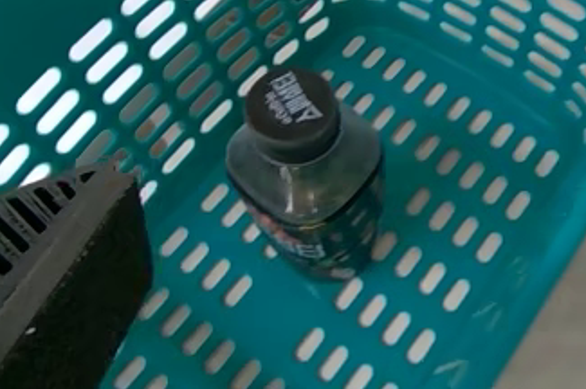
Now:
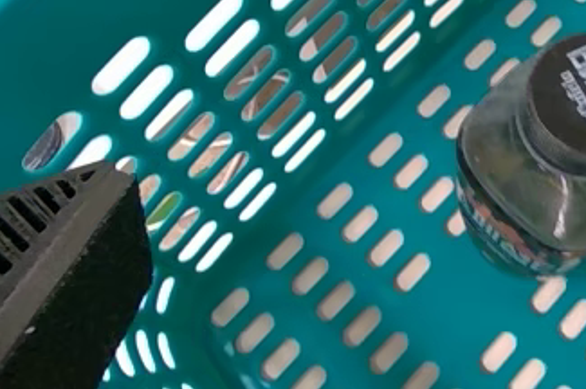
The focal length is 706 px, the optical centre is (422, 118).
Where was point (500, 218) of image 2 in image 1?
[259, 211]
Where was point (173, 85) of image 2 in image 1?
[11, 140]
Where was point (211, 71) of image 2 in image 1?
[43, 129]
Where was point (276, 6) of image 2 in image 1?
[91, 79]
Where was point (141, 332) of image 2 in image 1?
hidden
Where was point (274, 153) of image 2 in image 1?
hidden
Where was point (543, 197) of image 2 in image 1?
[278, 186]
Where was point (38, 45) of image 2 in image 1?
out of view
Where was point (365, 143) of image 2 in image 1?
[197, 193]
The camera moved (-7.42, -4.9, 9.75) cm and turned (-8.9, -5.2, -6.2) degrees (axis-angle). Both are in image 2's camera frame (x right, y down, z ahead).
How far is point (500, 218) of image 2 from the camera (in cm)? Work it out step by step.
Same point in image 1: (259, 211)
Lens distortion: small
With the camera's turn undone = (259, 211) rotated by (8.9, 5.2, 6.2) degrees = (323, 86)
Parallax in x = 323 − 500 = -177 px
Pixels from centre = 323 − 422 = -99 px
Depth = (focal length × move right − pixels from centre × move ahead) / parallax = (706 × (-7.42) − (-99) × 9.75) / (-177) = (-5238.52 − (-965.25)) / (-177) = -4273.27 / (-177) = 24.1 cm
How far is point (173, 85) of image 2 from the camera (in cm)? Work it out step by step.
Same point in image 1: (11, 140)
Lens distortion: small
With the camera's turn undone = (11, 140) rotated by (8.9, 5.2, 6.2) degrees = (94, -8)
Parallax in y = -8 − 85 = -93 px
Pixels from centre = -8 − 118 = -126 px
Depth = (focal length × move down − pixels from centre × move ahead) / parallax = (706 × (-4.9) − (-126) × 9.75) / (-93) = (-3459.4 − (-1228.5)) / (-93) = -2230.9 / (-93) = 24.0 cm
